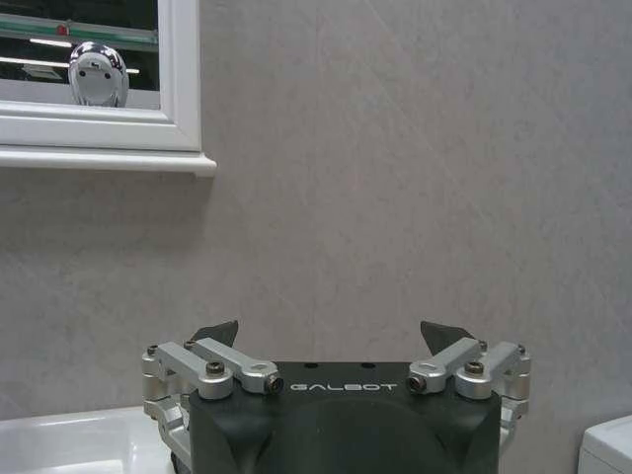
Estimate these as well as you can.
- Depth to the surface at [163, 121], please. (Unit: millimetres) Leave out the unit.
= 485
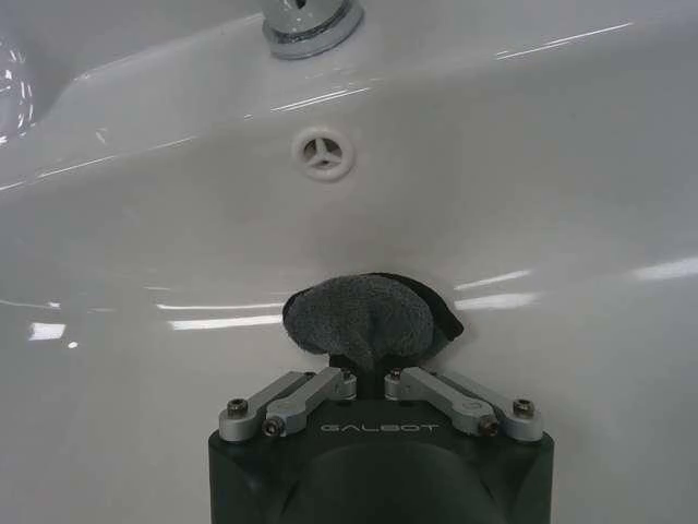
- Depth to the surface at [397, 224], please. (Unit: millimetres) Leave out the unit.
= 220
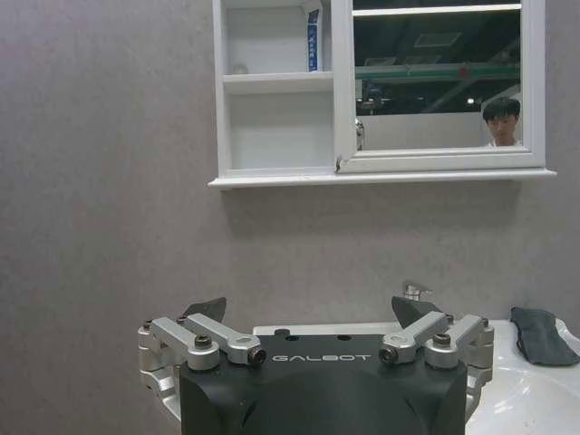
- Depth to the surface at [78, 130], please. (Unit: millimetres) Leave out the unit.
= 925
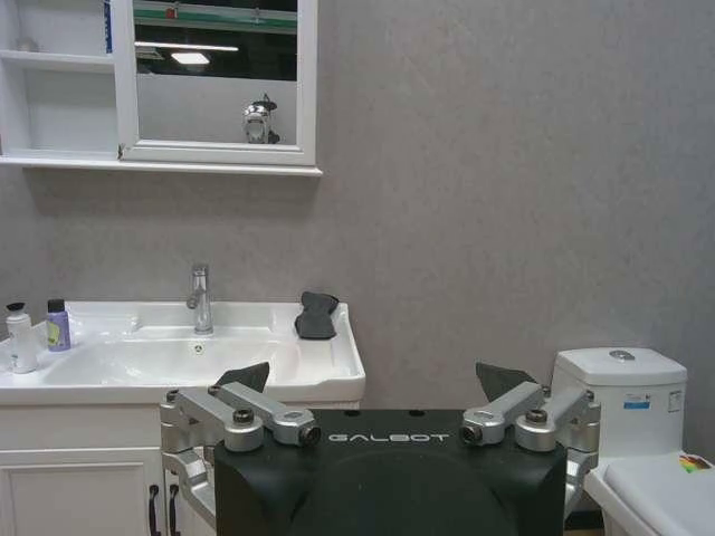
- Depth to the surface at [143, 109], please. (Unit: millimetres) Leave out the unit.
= 1064
